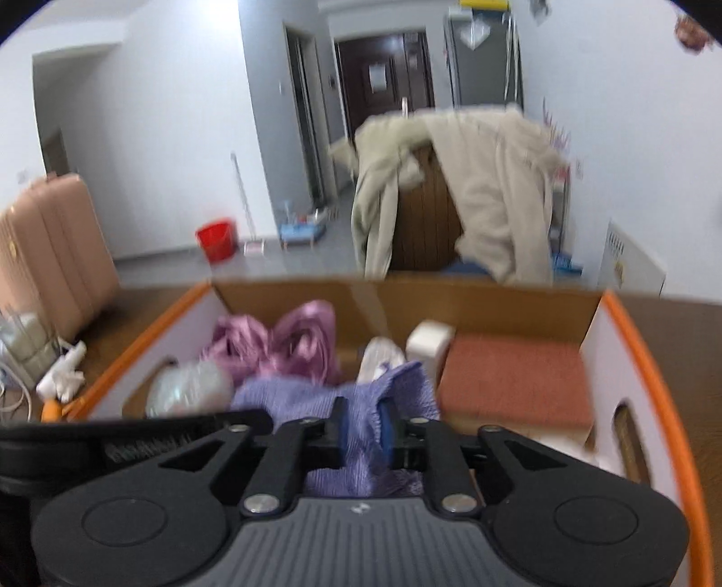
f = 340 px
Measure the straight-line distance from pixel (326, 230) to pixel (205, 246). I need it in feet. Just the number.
3.3
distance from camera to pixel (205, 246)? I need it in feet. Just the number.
7.9
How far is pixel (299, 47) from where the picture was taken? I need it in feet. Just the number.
8.3
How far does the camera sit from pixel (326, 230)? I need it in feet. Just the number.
9.1
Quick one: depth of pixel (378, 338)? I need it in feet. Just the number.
0.8
